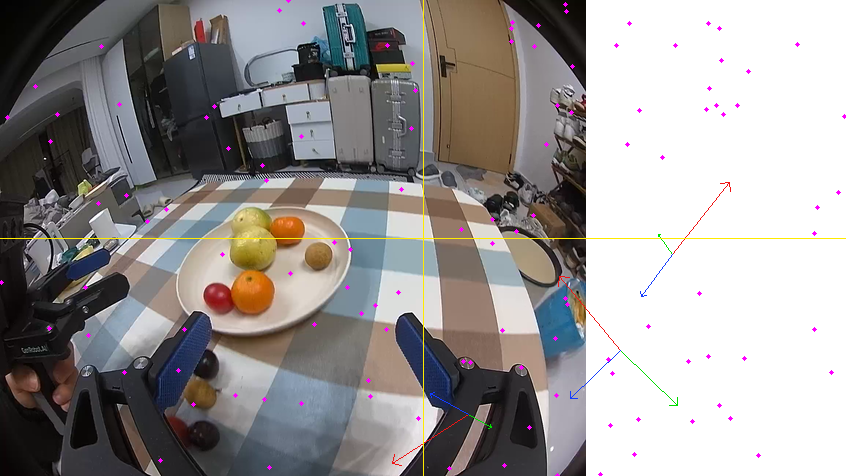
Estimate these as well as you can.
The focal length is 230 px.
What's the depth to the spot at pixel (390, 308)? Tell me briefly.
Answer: The depth of the spot at pixel (390, 308) is 7.8 in.
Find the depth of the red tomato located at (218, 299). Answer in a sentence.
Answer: The red tomato located at (218, 299) lies at roughly 8.0 in from the camera.
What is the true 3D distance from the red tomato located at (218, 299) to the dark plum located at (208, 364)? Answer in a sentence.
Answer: The dark plum located at (208, 364) lies at a distance from the red tomato located at (218, 299) of about 2.6 in.
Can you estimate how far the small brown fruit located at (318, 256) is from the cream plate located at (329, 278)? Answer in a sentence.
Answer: The actual distance between the cream plate located at (329, 278) and the small brown fruit located at (318, 256) is close to 1.0 in.
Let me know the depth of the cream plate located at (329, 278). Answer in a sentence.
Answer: The photo places the cream plate located at (329, 278) at a depth of 9.2 in.
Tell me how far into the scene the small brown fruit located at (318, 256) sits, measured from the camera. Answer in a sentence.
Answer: The small brown fruit located at (318, 256) sits 9.3 in from the camera.
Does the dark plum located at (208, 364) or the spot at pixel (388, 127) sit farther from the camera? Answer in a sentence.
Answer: Of the dark plum located at (208, 364) and the spot at pixel (388, 127), the one with the larger depth is the spot at pixel (388, 127).
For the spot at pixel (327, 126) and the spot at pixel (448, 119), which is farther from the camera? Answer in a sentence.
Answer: Looking at the spot at pixel (327, 126) and the spot at pixel (448, 119), the one further back is the spot at pixel (448, 119).
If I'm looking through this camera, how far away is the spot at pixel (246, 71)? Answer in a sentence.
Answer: The spot at pixel (246, 71) has a depth from the camera of 74.4 in.
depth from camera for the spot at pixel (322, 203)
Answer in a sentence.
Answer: The distance between the lens and the spot at pixel (322, 203) is 14.8 in.
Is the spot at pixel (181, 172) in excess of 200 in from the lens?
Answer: No.
